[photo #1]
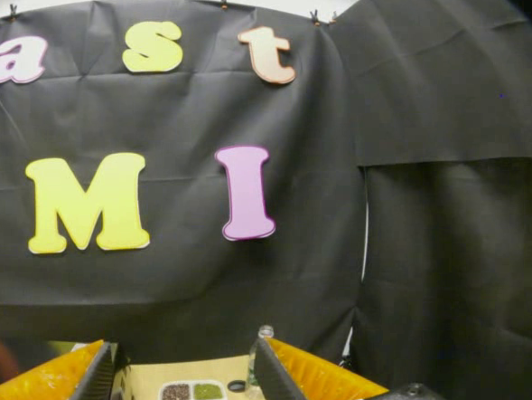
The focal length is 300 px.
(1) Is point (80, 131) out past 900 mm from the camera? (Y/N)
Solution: N.
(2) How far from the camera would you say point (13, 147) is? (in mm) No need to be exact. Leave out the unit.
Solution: 572
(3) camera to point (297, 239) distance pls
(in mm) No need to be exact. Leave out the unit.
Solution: 910
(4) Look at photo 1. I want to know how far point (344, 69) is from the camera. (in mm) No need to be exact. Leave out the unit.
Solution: 1020
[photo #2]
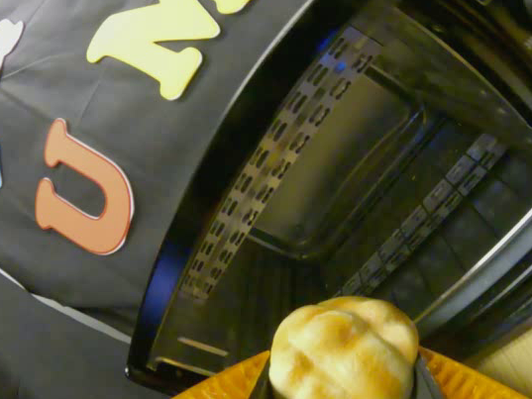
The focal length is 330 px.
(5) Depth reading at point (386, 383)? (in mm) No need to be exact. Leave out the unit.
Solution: 92
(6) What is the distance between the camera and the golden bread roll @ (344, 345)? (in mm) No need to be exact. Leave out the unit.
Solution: 107
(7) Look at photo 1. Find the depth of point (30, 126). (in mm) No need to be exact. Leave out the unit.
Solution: 598
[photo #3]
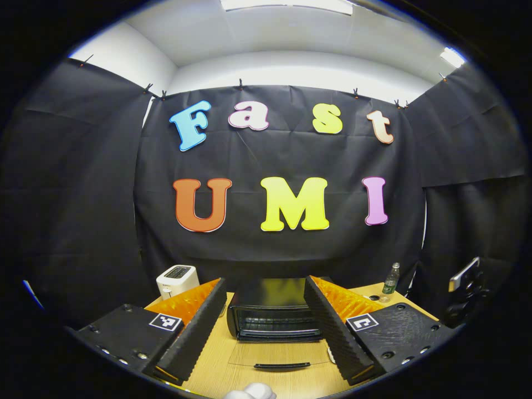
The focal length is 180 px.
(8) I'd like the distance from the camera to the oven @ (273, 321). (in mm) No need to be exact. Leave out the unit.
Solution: 445
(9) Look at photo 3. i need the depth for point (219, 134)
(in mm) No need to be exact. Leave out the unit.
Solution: 870
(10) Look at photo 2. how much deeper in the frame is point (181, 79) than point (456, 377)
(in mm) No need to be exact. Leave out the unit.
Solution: 453
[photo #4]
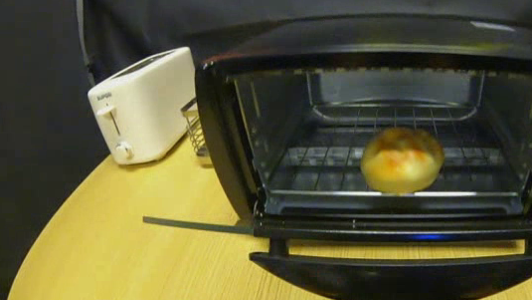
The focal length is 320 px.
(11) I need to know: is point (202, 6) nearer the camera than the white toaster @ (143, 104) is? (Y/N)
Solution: N.
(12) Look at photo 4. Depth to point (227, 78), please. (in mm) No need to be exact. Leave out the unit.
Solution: 230
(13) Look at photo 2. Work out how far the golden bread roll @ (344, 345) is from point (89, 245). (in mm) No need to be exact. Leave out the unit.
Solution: 715
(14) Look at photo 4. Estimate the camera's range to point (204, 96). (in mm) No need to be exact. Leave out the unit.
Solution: 238
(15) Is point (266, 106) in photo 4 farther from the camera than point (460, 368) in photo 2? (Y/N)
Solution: Y.
